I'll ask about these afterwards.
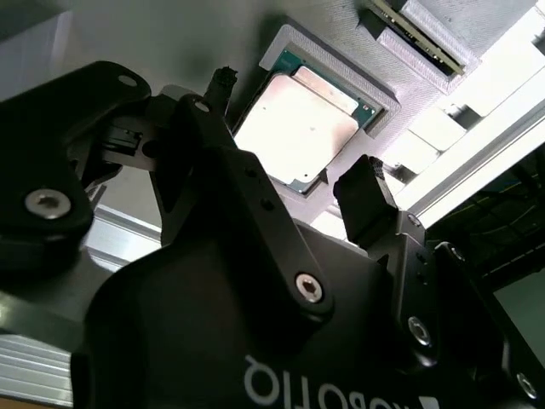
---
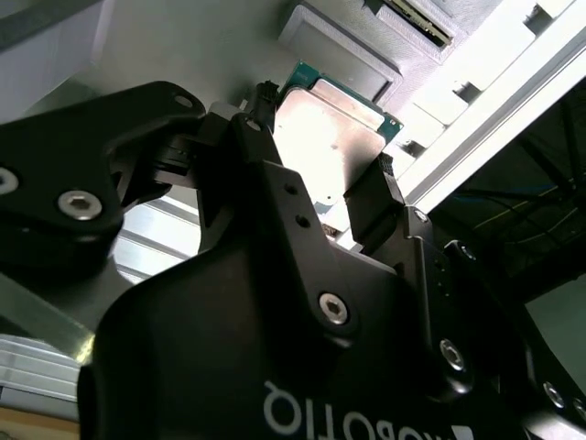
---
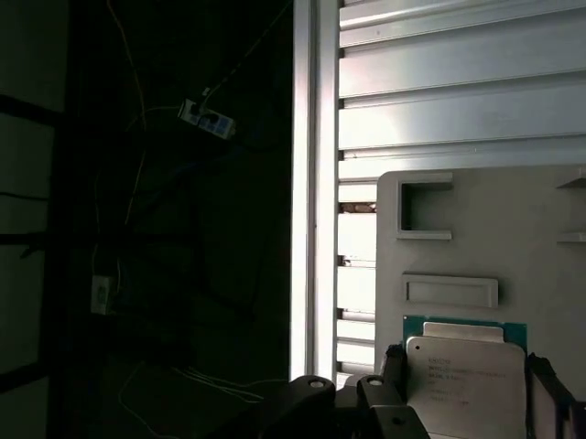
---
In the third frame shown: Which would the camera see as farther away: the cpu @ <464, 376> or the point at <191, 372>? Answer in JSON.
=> {"result": "point at <191, 372>"}
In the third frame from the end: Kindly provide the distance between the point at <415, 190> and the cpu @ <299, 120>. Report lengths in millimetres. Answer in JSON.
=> {"result_mm": 89}
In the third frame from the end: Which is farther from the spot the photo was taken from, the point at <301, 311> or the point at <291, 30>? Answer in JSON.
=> {"result": "point at <291, 30>"}
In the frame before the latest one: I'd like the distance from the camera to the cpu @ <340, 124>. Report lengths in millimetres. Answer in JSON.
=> {"result_mm": 145}
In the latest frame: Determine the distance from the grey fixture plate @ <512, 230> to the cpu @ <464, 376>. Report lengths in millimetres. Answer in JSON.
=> {"result_mm": 119}
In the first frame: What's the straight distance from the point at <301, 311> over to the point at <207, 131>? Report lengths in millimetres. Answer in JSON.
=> {"result_mm": 63}
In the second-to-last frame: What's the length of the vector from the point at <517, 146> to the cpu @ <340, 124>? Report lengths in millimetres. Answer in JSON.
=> {"result_mm": 1185}
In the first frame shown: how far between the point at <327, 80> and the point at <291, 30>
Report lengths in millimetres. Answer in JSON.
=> {"result_mm": 23}
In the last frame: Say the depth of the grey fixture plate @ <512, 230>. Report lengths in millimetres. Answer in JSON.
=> {"result_mm": 214}
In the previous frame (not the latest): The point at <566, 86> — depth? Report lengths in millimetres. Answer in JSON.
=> {"result_mm": 182}
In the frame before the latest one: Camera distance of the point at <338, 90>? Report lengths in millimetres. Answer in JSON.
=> {"result_mm": 139}
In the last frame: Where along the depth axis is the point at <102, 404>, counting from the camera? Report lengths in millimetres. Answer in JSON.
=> {"result_mm": 1353}
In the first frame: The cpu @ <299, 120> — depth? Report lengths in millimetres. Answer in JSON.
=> {"result_mm": 140}
